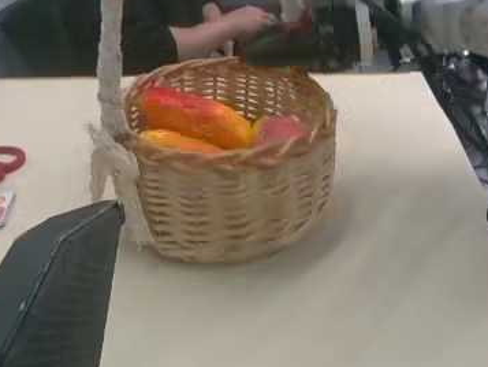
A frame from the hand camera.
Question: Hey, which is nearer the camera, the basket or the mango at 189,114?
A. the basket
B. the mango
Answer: A.

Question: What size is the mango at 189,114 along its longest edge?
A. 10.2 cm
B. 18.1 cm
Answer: A.

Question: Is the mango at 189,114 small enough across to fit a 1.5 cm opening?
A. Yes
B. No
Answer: B.

